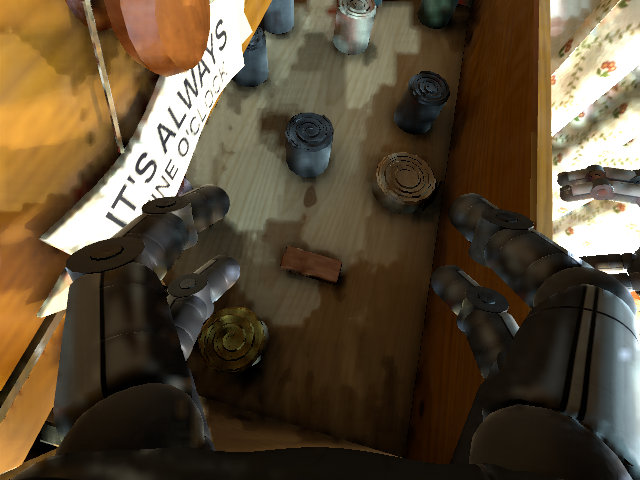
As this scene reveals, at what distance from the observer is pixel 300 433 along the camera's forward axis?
0.273 meters

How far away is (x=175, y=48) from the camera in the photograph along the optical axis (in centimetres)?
10.4

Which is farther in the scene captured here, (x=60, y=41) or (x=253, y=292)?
(x=253, y=292)

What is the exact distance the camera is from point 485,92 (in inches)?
14.45

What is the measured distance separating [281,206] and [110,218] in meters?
0.254

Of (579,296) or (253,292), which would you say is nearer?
(579,296)

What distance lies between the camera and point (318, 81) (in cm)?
45.8

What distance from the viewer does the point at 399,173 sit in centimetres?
37.7

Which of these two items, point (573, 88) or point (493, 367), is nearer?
point (493, 367)

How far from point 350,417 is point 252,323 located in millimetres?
148

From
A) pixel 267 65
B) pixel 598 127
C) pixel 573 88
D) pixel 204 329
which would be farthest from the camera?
pixel 598 127

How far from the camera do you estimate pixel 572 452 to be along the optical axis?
0.120ft

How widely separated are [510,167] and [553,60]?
558mm

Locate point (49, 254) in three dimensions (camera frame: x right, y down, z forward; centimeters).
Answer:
(-11.4, 0.6, 12.2)

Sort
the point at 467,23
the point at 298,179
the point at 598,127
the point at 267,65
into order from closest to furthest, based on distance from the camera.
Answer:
1. the point at 298,179
2. the point at 267,65
3. the point at 467,23
4. the point at 598,127

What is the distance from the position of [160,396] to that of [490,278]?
26.1cm

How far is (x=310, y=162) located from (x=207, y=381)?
27.4 centimetres

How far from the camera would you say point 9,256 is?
10.6cm

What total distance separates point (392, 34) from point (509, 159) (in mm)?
380

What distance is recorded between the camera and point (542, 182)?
22.6 centimetres

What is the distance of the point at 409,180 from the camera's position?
1.230 ft

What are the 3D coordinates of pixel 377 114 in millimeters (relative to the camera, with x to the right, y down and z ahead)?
(89, -194, 446)

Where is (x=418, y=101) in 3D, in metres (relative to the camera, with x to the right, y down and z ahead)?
(0.131, -0.184, 0.385)
